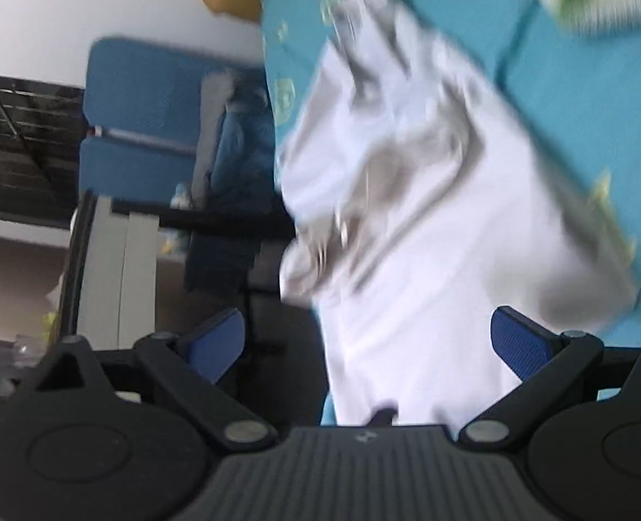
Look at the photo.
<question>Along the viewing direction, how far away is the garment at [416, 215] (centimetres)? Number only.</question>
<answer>27.7</answer>
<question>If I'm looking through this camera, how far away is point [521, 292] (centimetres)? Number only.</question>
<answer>19.9</answer>
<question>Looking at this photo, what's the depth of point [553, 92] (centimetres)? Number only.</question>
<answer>19.5</answer>
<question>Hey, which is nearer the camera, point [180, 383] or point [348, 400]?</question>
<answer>point [180, 383]</answer>
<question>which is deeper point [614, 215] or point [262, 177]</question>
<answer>point [262, 177]</answer>
